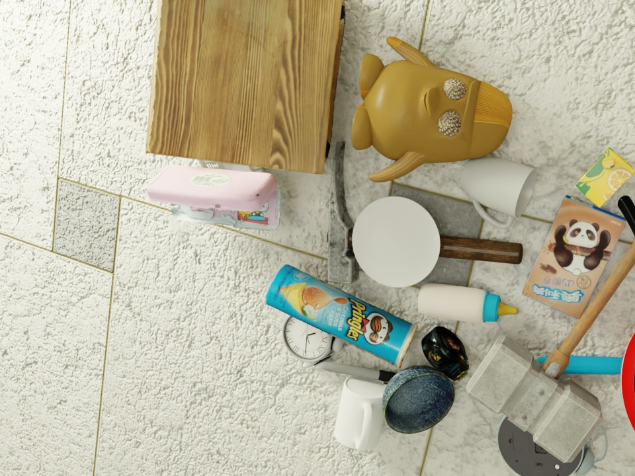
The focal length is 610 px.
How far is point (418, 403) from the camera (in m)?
0.90
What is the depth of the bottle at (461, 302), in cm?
88.9
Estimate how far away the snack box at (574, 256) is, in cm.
83.7
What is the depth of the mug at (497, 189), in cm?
85.0
